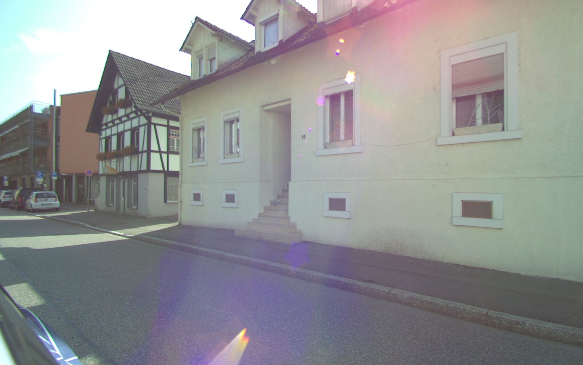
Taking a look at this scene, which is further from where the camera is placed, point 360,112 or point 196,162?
point 196,162

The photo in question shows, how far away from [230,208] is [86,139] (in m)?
25.5

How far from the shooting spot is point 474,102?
6.25m

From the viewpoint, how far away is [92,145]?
2850 centimetres

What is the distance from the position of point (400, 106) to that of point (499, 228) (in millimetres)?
2993

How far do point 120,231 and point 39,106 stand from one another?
30.6 metres

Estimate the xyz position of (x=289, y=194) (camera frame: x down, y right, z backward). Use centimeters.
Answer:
(41, 8, -1002)

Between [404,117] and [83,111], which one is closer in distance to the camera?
[404,117]

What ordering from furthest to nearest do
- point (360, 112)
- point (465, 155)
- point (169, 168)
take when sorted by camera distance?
point (169, 168)
point (360, 112)
point (465, 155)

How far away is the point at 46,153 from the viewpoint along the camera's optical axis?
3507 centimetres

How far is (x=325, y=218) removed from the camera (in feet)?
25.7

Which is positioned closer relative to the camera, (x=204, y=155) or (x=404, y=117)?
(x=404, y=117)

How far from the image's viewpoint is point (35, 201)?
21159mm

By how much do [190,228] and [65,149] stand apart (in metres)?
25.9

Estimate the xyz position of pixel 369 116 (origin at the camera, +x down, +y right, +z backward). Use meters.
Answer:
(-1.46, 1.93, -7.07)

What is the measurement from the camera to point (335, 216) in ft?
24.7

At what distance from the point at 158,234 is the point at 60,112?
108 ft

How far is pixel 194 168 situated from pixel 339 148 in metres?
6.72

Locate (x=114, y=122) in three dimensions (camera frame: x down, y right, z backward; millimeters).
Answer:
(-3569, -10741, -18836)

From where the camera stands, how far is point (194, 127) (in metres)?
12.1

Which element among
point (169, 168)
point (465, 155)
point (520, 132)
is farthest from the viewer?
point (169, 168)

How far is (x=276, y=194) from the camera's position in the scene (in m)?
9.91

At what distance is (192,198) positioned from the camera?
12.1 metres
